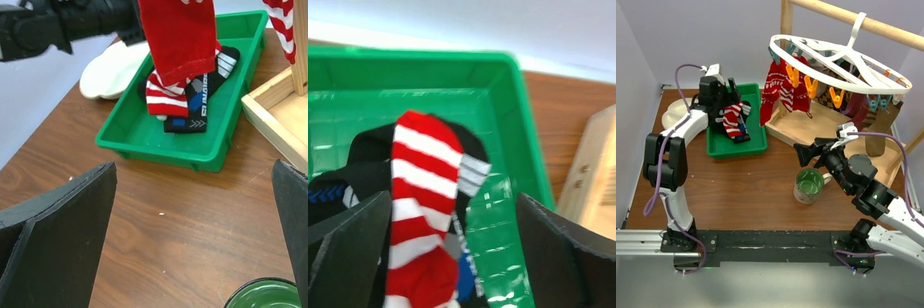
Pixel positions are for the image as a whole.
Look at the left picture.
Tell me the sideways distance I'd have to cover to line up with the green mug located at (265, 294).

7.3 cm right

